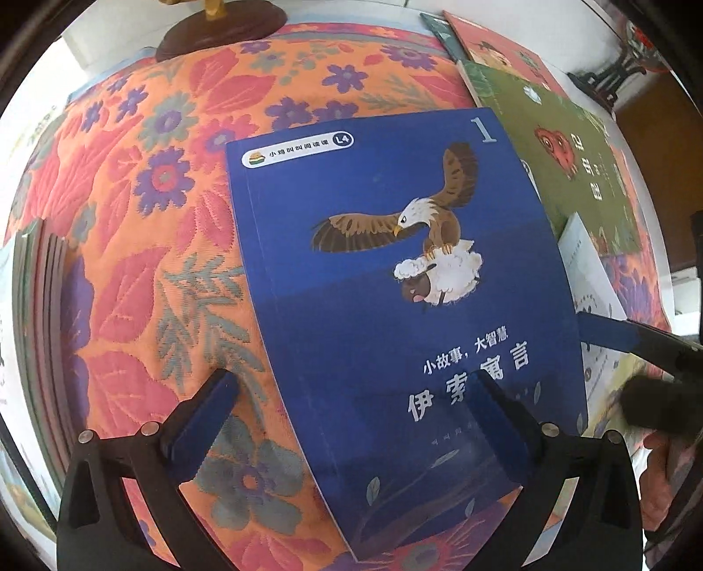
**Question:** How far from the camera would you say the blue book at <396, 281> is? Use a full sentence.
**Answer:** The estimated depth of the blue book at <396, 281> from the camera is 0.108 m.

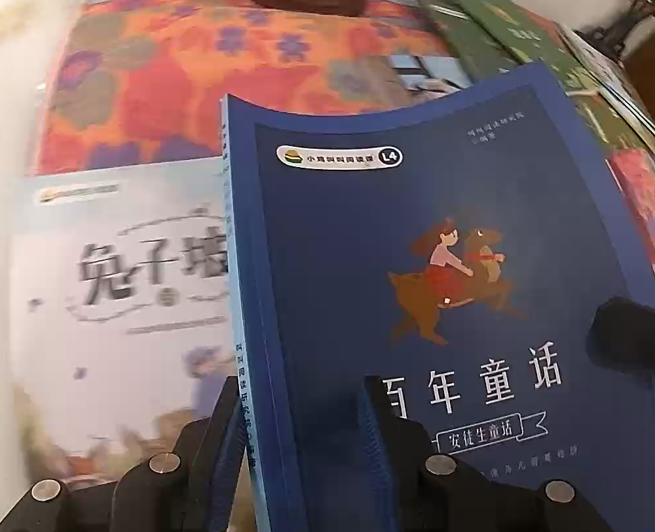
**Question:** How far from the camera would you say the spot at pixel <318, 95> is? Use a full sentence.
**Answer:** The estimated depth of the spot at pixel <318, 95> from the camera is 0.260 m.

